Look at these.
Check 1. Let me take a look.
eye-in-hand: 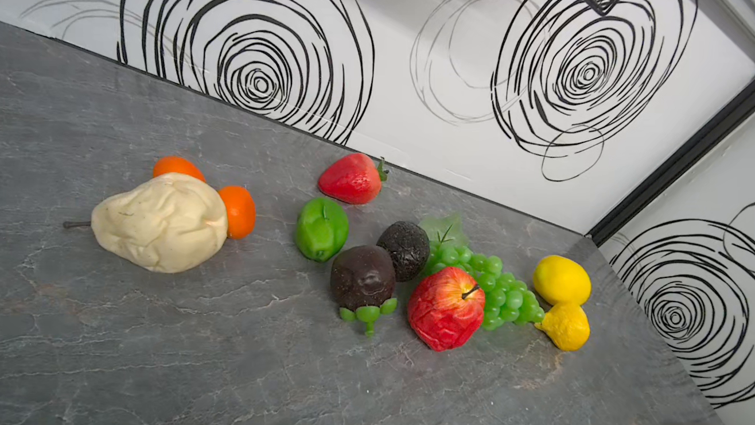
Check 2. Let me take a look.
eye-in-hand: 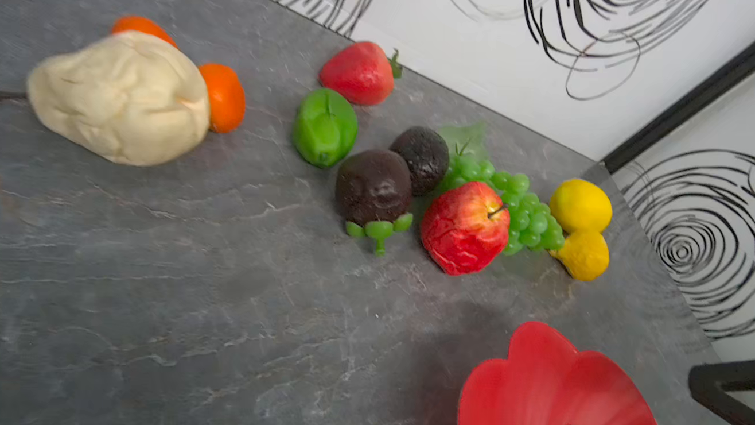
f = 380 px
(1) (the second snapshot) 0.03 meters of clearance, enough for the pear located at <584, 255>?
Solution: no
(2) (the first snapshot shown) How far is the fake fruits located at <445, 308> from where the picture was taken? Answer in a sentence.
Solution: Judging by eye, the fake fruits located at <445, 308> are 0.348 meters from the camera.
